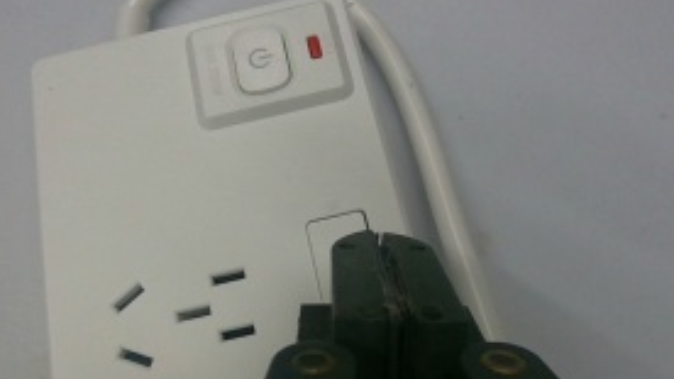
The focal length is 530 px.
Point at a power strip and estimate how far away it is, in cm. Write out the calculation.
Pixel: (216, 167)
Endpoints: (47, 271), (393, 187)
Size in the image = √((393 - 47)² + (271 - 187)²) = 356 px
Real size ≈ 8.4 cm
Distance = focal length × real size / size in the image = 530 × 8.4 / 356 = 12.5 cm
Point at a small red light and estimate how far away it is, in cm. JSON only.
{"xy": [311, 40], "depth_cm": 13.2}
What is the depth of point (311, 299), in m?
0.117
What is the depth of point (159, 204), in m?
0.126
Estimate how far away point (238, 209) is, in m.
0.124
